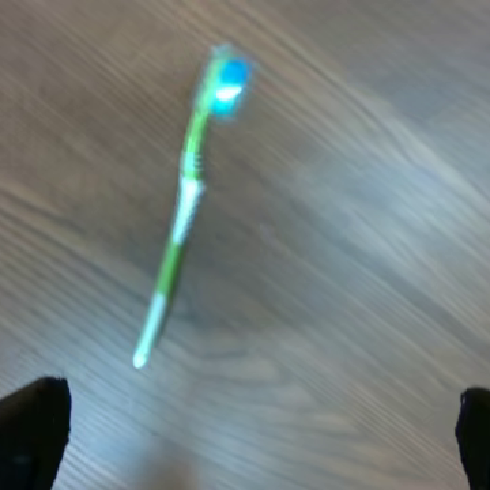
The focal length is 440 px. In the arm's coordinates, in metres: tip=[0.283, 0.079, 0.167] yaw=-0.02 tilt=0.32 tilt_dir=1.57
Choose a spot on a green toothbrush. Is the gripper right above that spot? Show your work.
Green toothbrush: pixel (227, 70)
Where the gripper would land: (261, 263)
Error right in the picture ~ -0.020 m
Error up in the picture ~ 0.112 m
Picture right, in the arm's axes = (cos(yaw), sin(yaw)) = (cos(-0.02), sin(-0.02)) = (1.000, -0.020)
Picture up, in the arm's axes = (-sin(yaw), cos(yaw)) = (0.020, 1.000)
Move = error right * picture right + error up * picture up = -0.020 * (1.000, -0.020) + 0.112 * (0.020, 1.000) = (-0.018, 0.112) m
Target = tip + move = (0.283, 0.079) + (-0.018, 0.112) = (0.265, 0.191) m
Distance to move = sqrt((-0.018)**2 + 0.112**2) = 0.113 m
Lined up (within 0.02 m)? 0.113 >= 0.02, so no
